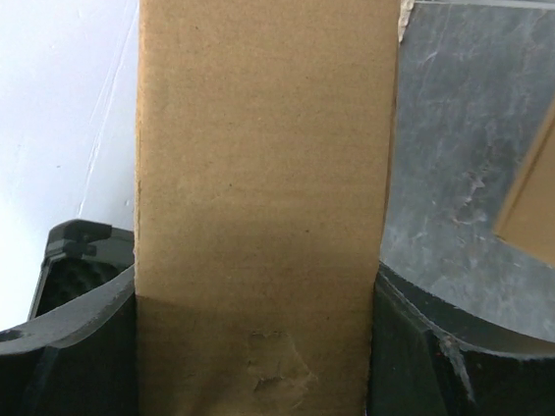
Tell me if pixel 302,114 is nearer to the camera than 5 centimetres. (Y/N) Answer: N
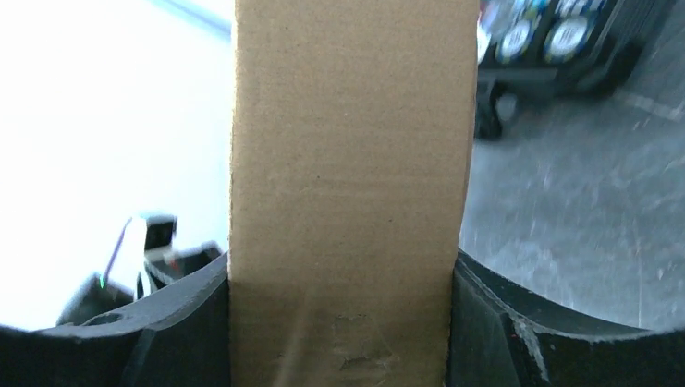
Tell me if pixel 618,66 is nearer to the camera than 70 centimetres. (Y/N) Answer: Y
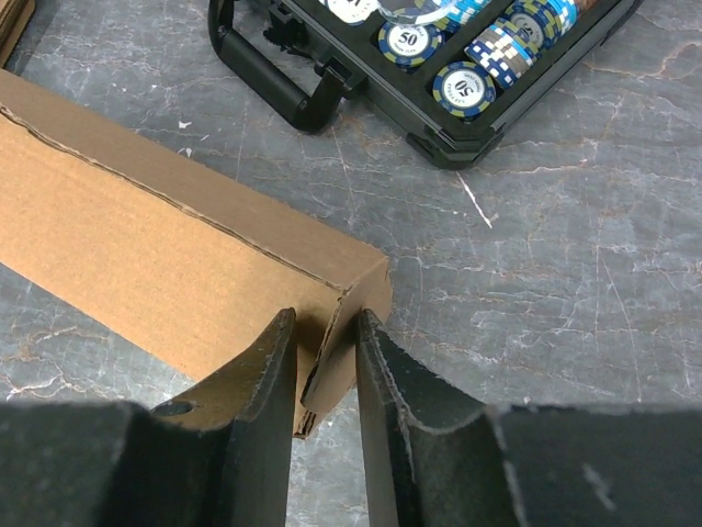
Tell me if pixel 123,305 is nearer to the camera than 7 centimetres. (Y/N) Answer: N
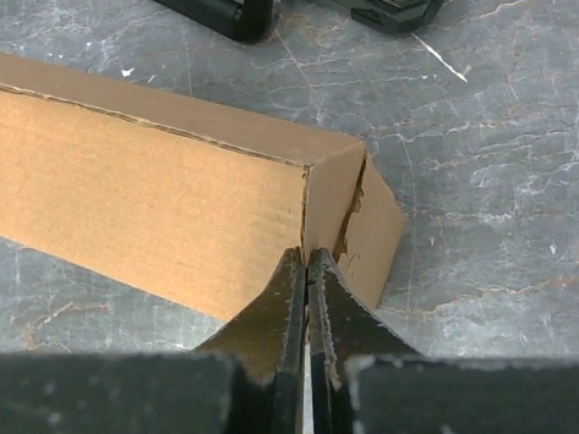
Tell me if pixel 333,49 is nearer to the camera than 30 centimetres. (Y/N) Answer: N
